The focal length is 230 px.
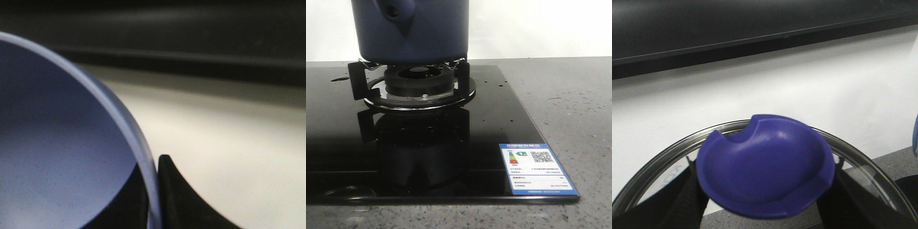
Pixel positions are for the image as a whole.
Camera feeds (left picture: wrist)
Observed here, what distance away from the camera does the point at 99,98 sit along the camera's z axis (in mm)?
95

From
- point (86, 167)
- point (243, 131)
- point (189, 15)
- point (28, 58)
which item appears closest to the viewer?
point (28, 58)

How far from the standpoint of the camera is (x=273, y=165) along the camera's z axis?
1.008 ft

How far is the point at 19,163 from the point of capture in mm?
150

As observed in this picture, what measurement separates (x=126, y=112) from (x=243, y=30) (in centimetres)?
21.9

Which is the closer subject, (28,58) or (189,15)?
(28,58)

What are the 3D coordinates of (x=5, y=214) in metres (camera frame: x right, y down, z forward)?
(-0.095, 0.067, 0.149)

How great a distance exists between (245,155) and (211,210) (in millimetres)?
275

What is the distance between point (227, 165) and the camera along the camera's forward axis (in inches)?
13.11

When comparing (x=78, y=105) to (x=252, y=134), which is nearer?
(x=78, y=105)

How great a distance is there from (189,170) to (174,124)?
74mm

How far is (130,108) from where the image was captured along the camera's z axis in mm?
392

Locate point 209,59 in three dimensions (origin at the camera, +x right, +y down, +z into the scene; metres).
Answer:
(0.061, -0.057, 0.265)

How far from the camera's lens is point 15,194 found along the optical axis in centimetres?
15.1

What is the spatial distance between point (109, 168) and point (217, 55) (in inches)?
7.37

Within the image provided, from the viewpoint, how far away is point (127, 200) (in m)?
0.076

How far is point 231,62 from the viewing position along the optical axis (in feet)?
0.840
